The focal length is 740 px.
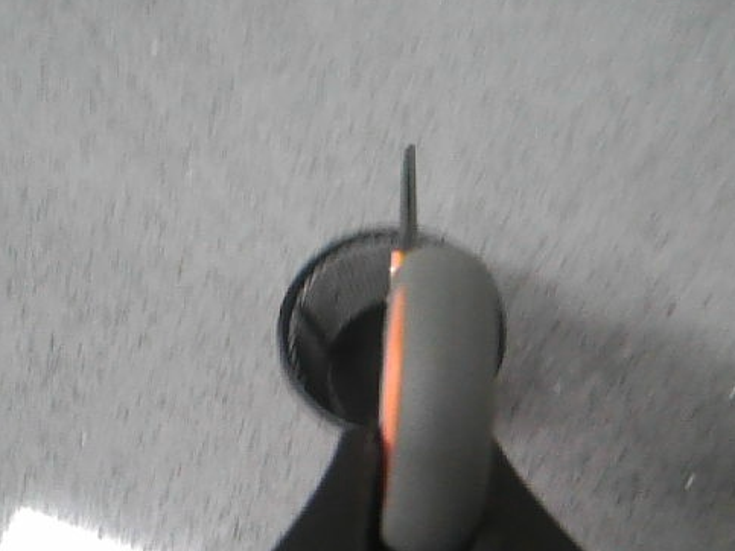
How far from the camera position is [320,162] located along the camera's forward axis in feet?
1.435

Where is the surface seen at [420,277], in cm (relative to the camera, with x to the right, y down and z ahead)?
(0.6, 0.0, 8.1)

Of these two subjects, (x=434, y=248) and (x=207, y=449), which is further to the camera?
(x=207, y=449)

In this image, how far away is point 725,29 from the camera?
44.5 cm

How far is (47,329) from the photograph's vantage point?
41.5 centimetres

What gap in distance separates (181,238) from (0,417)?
12.9cm

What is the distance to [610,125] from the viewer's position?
430mm

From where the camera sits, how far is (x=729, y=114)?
425 millimetres

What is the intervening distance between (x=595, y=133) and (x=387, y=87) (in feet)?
0.417

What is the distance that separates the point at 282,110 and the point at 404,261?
0.382 meters

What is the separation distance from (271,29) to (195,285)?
0.172 metres

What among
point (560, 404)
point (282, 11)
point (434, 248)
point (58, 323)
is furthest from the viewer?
point (282, 11)

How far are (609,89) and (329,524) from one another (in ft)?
1.338

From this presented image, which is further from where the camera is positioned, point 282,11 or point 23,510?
point 282,11

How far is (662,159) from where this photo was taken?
0.419m

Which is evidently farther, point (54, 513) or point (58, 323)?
point (58, 323)

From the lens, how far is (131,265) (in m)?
0.424

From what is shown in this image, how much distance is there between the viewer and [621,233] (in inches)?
15.97

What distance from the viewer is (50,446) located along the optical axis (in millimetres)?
392

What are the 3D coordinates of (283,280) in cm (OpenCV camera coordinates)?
(-4.6, 0.3, 41.3)

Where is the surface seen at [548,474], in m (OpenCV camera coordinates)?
(0.090, 0.098, 0.364)

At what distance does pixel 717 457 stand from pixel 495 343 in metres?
0.331

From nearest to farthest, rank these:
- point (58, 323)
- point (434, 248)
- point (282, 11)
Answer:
point (434, 248) < point (58, 323) < point (282, 11)
